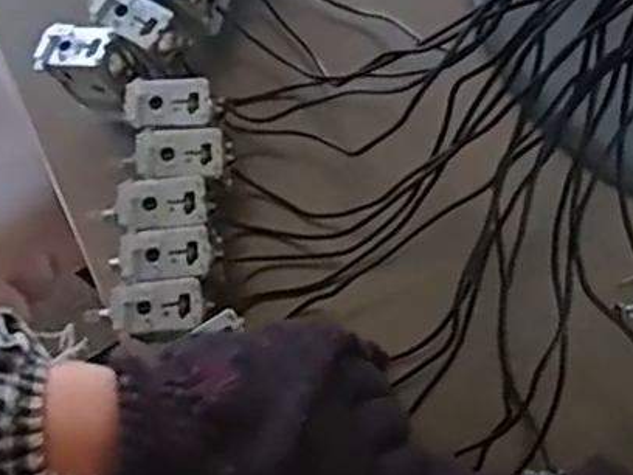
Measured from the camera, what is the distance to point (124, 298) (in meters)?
0.378

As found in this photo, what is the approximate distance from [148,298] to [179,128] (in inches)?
3.24

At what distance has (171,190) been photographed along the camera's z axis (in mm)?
393

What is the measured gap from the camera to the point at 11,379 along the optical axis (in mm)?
301

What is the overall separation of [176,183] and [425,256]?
0.479 feet

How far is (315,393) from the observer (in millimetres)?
318

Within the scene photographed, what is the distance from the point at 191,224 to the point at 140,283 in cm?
3.4

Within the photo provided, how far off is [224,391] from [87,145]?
214 mm

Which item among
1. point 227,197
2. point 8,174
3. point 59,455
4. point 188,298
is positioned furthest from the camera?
point 8,174

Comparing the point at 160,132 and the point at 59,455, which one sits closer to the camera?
the point at 59,455

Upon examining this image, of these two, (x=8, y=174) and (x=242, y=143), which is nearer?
(x=242, y=143)

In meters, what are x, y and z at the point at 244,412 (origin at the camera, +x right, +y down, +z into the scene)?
(-0.026, 0.062, 0.310)

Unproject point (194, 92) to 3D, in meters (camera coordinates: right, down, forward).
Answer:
(-0.056, -0.067, 0.408)

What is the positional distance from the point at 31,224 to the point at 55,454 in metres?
0.473

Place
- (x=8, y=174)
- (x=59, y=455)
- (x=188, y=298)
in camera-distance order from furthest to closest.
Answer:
(x=8, y=174) → (x=188, y=298) → (x=59, y=455)

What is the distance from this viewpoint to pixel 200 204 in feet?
1.291

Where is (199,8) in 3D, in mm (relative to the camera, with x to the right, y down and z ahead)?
(-59, -115, 442)

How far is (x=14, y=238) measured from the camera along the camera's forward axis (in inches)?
29.07

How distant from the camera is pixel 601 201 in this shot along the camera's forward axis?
0.431 m

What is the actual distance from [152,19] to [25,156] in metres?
0.371

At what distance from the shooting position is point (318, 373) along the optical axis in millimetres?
322

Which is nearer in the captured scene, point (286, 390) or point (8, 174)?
point (286, 390)

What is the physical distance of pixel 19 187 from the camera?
0.745 metres
